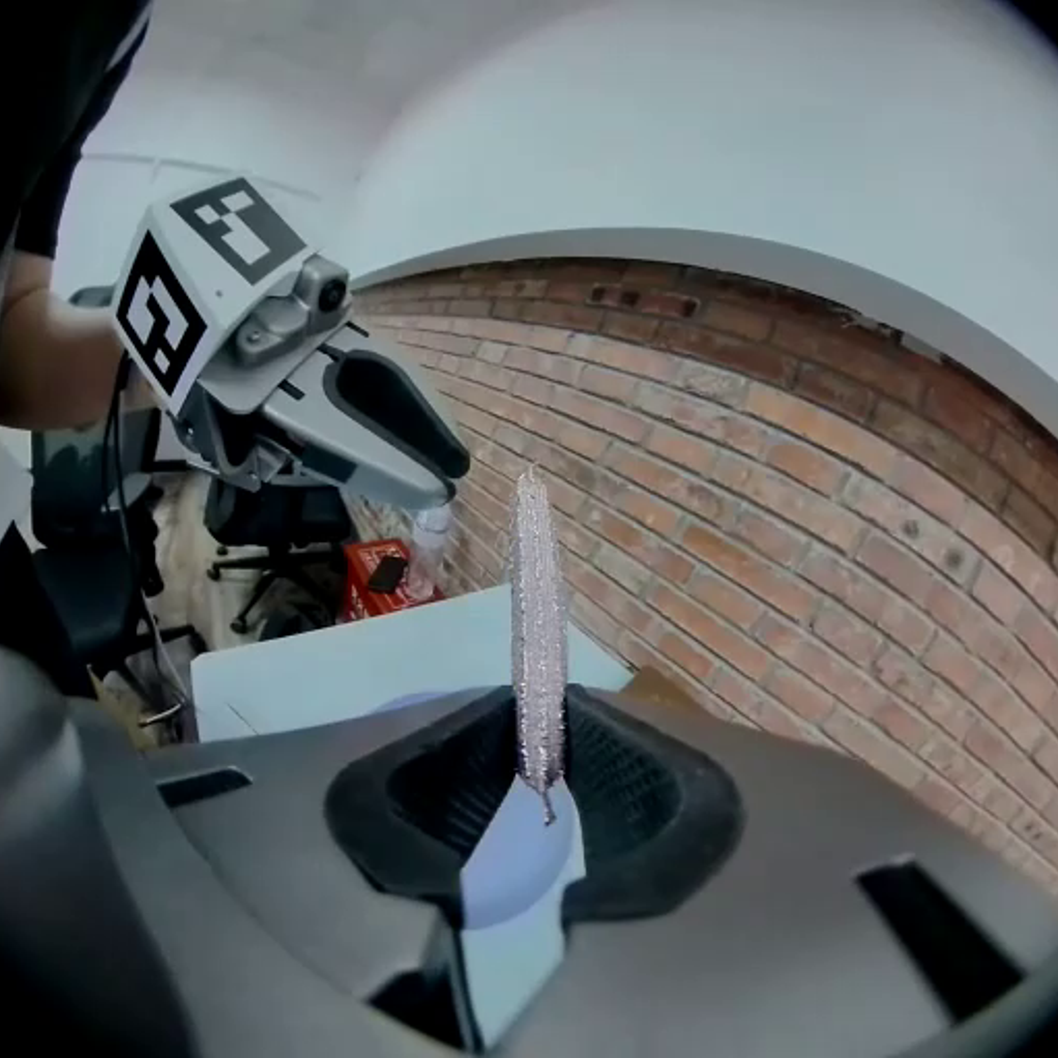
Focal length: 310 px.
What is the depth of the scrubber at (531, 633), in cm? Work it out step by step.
Physical span ≈ 1.9 cm
Opposite edges: (512, 633), (566, 633)
Apparent span = 566 - 512 = 54 px
Depth = focal length * physical span / apparent span = 310 * 1.9 / 54 = 10.9 cm
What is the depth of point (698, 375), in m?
0.442
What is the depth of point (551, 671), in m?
0.102
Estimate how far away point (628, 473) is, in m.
0.530
